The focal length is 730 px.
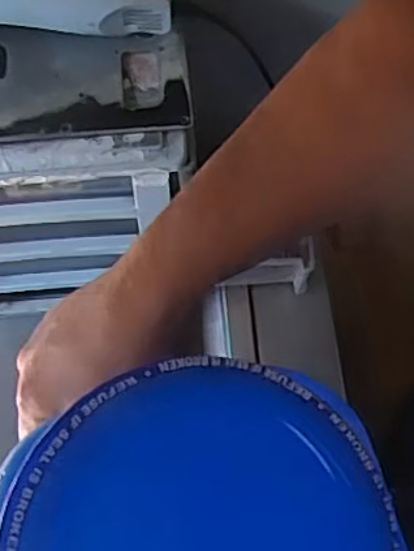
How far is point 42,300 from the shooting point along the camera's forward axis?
70.9 cm

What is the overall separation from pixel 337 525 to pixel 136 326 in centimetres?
16.8

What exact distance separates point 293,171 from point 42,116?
21.5cm

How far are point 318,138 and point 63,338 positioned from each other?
6.59 inches

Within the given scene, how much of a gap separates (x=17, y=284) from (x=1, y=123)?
0.197m

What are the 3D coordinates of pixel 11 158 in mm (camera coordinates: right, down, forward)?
(-127, -77, 480)

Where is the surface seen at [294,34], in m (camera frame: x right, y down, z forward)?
(0.075, -0.205, 0.616)

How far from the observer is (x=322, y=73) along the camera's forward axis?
1.123 ft

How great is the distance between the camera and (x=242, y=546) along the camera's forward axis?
0.228m

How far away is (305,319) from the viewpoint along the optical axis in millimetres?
712

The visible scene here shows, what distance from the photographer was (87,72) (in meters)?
0.503

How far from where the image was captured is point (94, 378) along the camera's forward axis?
1.242ft

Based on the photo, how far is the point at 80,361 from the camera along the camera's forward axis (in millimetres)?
377

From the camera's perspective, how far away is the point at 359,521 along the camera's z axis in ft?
0.747

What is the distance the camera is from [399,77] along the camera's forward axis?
0.336 m

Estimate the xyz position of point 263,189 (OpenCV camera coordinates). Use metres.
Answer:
(0.028, -0.042, 0.354)
